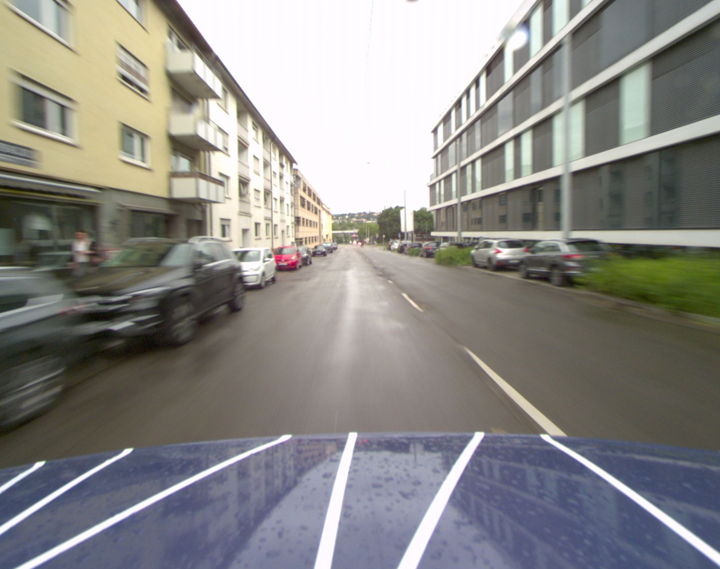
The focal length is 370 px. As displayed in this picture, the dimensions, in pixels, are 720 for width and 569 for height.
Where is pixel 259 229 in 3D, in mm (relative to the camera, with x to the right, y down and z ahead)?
(-8743, -4775, 31776)

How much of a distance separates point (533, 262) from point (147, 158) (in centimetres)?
1531

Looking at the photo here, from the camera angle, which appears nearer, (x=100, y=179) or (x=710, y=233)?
(x=100, y=179)

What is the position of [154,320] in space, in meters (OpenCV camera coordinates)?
(-2.94, 0.49, 5.36)

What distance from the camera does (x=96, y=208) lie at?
1084cm

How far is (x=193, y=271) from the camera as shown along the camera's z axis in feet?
22.0

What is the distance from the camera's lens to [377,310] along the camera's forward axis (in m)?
9.11

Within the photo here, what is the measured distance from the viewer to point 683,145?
42.5 ft

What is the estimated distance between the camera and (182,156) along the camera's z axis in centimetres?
1686

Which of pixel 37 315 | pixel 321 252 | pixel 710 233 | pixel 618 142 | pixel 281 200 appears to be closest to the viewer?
pixel 37 315

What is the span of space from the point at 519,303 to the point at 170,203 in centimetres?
1427

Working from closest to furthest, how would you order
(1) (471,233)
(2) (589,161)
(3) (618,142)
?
(3) (618,142), (2) (589,161), (1) (471,233)

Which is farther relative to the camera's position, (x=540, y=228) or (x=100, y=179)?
(x=540, y=228)

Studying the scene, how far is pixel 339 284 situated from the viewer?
1467 centimetres

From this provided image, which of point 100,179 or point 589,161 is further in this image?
point 589,161

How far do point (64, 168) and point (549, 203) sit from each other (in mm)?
23003

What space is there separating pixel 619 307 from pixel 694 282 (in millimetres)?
1645

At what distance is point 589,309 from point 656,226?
690 centimetres

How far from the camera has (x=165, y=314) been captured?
5561 mm

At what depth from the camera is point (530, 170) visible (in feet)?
78.6

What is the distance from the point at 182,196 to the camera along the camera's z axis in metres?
15.4

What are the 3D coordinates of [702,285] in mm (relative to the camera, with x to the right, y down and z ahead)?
(7098, -11, 7958)

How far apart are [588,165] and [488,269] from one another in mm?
6819
